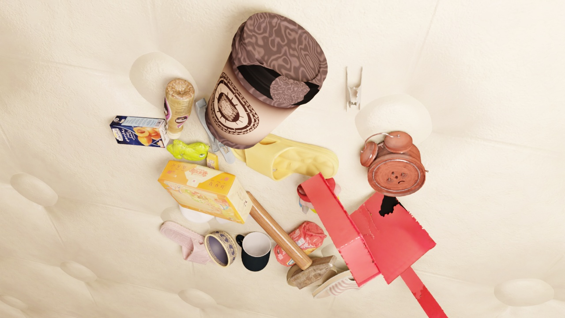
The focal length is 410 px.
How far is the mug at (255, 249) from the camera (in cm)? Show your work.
Opposite edges: (253, 231), (253, 271)
Actual size ≈ 11.9 cm
Size in the image = 271 − 231 = 40 px
Distance from the camera = focal length × actual size ÷ size in the image = 410 × 11.9 ÷ 40 = 122.0 cm
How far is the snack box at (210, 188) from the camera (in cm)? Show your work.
Opposite edges: (159, 176), (252, 203)
Actual size ≈ 24.1 cm
Size in the image = √((252 − 159)² + (203 − 176)²) = 97 px
Distance from the camera = focal length × actual size ÷ size in the image = 410 × 24.1 ÷ 97 = 101.9 cm
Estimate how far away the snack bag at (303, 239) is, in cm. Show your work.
Opposite edges: (278, 261), (320, 227)
Actual size ≈ 15.3 cm
Size in the image = √((320 − 278)² + (261 − 227)²) = 54 px
Distance from the camera = focal length × actual size ÷ size in the image = 410 × 15.3 ÷ 54 = 116.2 cm
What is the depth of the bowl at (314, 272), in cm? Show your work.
Opposite edges: (291, 285), (334, 255)
Actual size ≈ 15.5 cm
Size in the image = √((334 − 291)² + (285 − 255)²) = 52 px
Distance from the camera = focal length × actual size ÷ size in the image = 410 × 15.5 ÷ 52 = 122.2 cm
